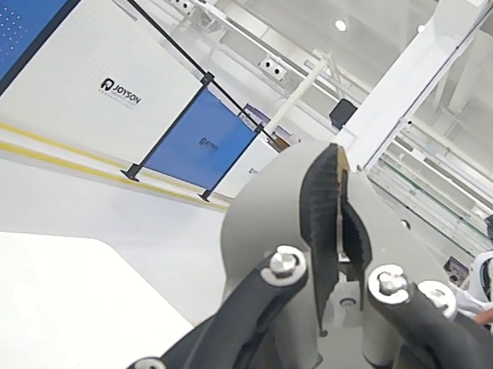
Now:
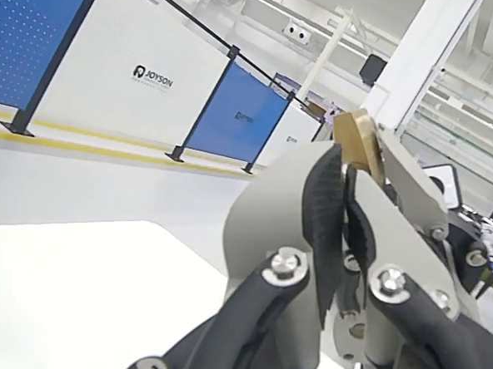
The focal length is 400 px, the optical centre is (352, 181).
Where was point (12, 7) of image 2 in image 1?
out of view
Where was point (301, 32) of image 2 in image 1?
[277, 68]
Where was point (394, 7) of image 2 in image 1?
[369, 58]
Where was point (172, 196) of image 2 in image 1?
[122, 215]
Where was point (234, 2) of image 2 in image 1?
[214, 30]
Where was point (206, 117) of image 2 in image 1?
[170, 139]
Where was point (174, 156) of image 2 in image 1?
[130, 174]
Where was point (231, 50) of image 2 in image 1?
[205, 76]
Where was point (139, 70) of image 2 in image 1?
[107, 83]
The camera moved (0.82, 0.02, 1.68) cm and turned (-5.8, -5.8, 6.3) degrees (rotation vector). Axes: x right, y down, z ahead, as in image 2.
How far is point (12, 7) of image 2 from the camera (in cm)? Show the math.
Same point in image 1: out of view, so can't triangulate
Depth by eye: about 180.5 cm
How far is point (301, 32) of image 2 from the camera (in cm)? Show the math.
Same point in image 1: (277, 68)
Lens distortion: small
With the camera's turn undone = (277, 68) rotated by (5.8, 5.8, -6.3) degrees = (302, 32)
Parallax in x = 302 - 301 = 1 px, too small to triangulate
Depth by eye: about 627.1 cm
